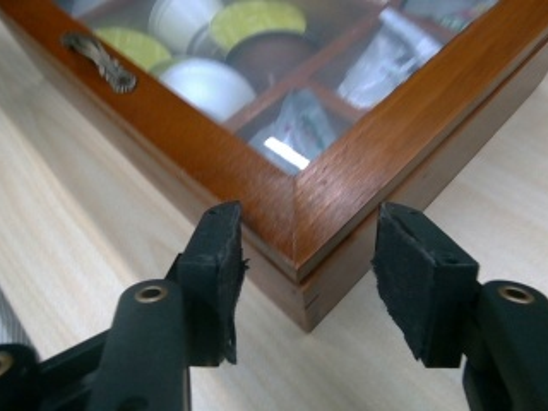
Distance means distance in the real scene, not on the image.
The distance separating pixel x=408, y=125 and pixel x=77, y=358 is roughly one hundred nine millimetres.
Measured from the camera, pixel x=535, y=48 sits behind pixel x=182, y=170 by twenty-four millimetres.
The z-distance from the camera to pixel x=77, y=358 is sixty-three millimetres.
The z-distance from the camera to pixel x=408, y=125 is one hundred twenty millimetres.
Between pixel x=206, y=108 and pixel x=29, y=206, the greater distance from the camera belongs to pixel x=29, y=206.
The distance separating pixel x=535, y=48 and pixel x=254, y=208 is roughly one hundred thirty-one millimetres.
Relative to the camera, pixel x=254, y=208 sits at a depth of one hundred ten millimetres.
The estimated distance from pixel x=206, y=108 to pixel x=29, y=206 is one hundred twenty-three millimetres.
